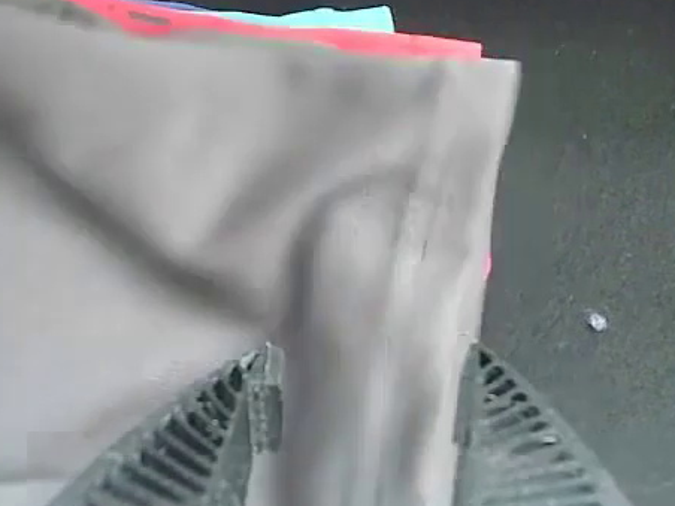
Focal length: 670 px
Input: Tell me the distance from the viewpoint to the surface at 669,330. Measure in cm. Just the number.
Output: 28.4
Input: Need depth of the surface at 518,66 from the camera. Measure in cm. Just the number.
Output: 28.7
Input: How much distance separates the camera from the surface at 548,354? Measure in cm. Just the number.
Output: 26.6
